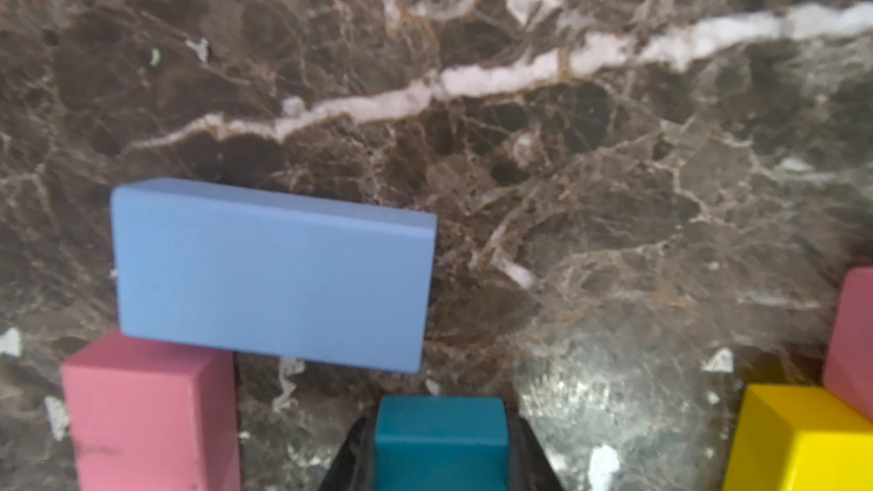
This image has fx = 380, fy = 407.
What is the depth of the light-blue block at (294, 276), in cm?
7.2
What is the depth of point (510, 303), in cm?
8.9
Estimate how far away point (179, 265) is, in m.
0.07
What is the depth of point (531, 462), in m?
0.08
